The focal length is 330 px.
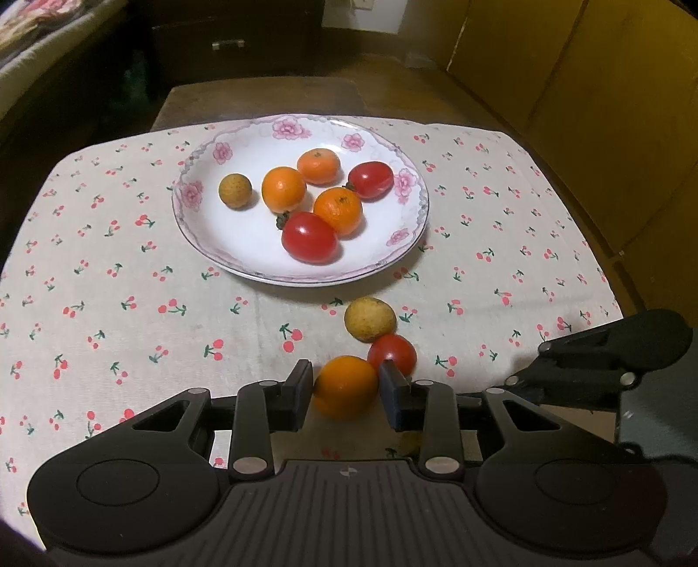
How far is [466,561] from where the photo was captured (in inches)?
1.34

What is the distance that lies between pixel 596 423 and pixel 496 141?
34.8cm

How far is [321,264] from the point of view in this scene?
215 millimetres

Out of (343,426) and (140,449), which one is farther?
(343,426)

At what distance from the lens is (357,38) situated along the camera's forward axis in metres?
1.105

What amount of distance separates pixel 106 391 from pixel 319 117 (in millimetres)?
279

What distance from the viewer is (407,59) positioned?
113.0cm

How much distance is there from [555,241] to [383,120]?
232 mm

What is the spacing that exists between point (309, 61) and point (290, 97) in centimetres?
68.4

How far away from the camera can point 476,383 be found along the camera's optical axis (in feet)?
0.660

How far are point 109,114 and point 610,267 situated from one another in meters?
1.231

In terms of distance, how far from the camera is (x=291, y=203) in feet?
0.730

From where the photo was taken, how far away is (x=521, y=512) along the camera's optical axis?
0.041 metres

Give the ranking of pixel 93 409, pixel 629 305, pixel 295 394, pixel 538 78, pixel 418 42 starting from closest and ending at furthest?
1. pixel 295 394
2. pixel 93 409
3. pixel 629 305
4. pixel 538 78
5. pixel 418 42

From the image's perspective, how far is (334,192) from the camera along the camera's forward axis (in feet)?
0.711

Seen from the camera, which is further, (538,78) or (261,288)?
(538,78)

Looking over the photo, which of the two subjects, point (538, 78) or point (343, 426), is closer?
point (343, 426)

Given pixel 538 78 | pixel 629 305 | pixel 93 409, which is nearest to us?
pixel 93 409

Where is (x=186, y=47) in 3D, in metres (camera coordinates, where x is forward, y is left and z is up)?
(0.662, 0.474, 0.721)

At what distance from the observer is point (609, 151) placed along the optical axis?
49.5cm

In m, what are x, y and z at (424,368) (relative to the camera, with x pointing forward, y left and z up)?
(0.201, -0.048, -0.047)

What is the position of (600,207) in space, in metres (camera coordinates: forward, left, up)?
(0.565, -0.579, 0.199)

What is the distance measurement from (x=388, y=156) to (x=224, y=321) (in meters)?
0.189
